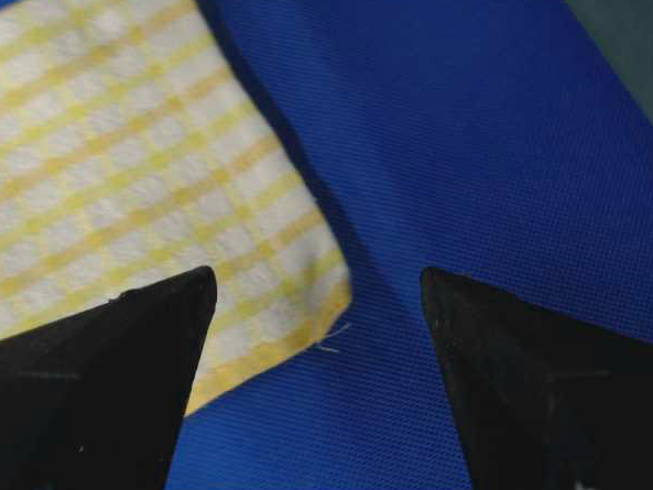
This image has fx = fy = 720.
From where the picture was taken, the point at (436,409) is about 20.7 centimeters away.
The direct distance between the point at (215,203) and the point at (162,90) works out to 4.3 centimeters.
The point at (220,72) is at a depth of 23.6 centimeters.
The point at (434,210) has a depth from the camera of 22.3 centimeters.
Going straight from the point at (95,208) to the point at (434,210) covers 10.6 centimeters.
